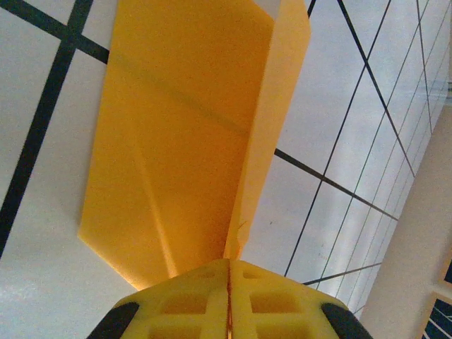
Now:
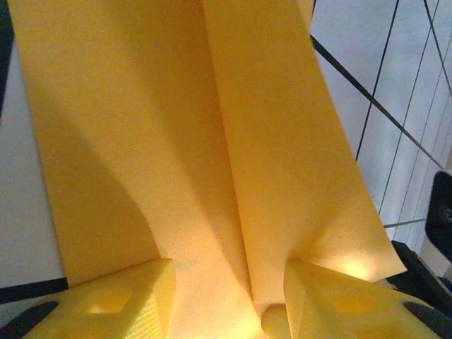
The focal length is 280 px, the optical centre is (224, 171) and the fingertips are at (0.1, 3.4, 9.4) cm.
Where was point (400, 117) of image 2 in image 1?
[351, 186]
